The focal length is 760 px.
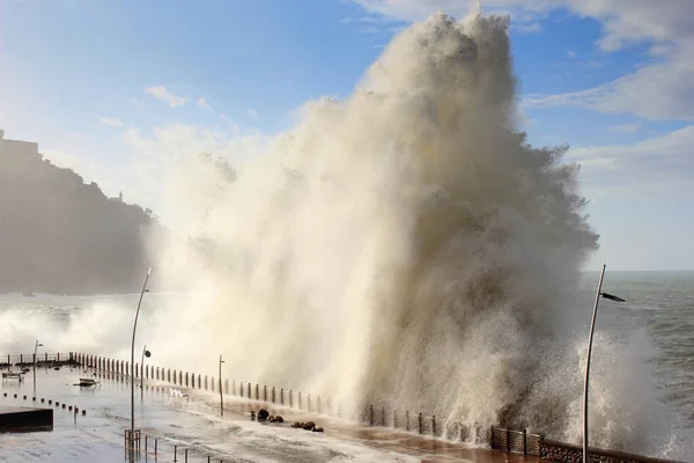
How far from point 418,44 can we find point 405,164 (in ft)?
24.4

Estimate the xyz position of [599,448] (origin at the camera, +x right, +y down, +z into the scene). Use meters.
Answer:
(8.65, 7.42, 25.94)

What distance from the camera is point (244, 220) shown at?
176 ft

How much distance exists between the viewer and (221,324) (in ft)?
180

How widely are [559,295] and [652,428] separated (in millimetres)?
10342

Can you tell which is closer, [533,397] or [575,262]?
[533,397]

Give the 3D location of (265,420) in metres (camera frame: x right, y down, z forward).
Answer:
(-3.78, 8.76, 35.12)

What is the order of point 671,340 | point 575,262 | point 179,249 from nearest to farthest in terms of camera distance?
1. point 575,262
2. point 179,249
3. point 671,340

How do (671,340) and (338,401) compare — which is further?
(671,340)

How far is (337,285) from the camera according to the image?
44.0 meters

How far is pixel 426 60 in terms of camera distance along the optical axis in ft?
140

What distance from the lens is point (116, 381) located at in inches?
2066

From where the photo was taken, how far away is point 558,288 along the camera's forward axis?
3984cm

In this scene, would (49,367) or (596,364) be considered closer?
(596,364)

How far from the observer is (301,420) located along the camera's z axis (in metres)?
34.9

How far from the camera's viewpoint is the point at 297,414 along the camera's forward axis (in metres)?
36.5

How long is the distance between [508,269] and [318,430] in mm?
12549

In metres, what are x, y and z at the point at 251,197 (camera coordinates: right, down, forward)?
(-6.84, -2.45, 54.38)

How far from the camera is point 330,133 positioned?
158ft

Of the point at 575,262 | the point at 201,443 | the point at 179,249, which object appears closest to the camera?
the point at 201,443

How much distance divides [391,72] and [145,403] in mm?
23287

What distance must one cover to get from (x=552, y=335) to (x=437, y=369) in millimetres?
5840

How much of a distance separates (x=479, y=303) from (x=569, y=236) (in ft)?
36.5
